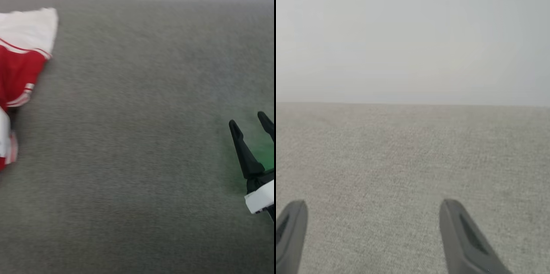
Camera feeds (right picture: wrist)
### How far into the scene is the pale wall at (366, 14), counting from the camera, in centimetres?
45.1 centimetres.

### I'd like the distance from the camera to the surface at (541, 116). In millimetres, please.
295 millimetres.

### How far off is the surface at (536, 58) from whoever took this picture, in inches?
17.4 inches.

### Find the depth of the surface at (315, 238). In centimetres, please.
19.3 centimetres.

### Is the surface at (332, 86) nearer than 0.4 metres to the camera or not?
No.

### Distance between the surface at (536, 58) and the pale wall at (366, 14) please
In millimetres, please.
230 millimetres.

